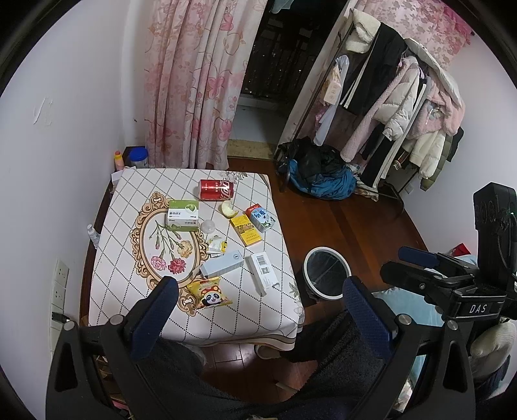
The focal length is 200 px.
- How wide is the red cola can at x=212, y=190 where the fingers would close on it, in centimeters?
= 6.4
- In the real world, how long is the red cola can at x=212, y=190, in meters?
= 0.110
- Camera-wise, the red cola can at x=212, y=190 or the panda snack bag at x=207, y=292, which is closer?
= panda snack bag
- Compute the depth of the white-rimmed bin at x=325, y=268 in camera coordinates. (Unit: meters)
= 0.917
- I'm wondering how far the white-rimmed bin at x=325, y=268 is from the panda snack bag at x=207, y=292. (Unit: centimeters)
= 67.9
